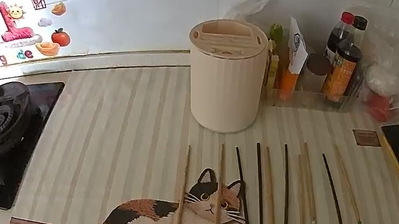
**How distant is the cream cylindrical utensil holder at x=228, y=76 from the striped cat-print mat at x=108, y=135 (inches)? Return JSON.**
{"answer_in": 10.8}

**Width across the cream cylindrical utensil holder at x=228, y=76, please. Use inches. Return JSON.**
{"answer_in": 5.1}

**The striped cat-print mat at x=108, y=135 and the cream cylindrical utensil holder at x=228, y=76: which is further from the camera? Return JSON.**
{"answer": "striped cat-print mat"}

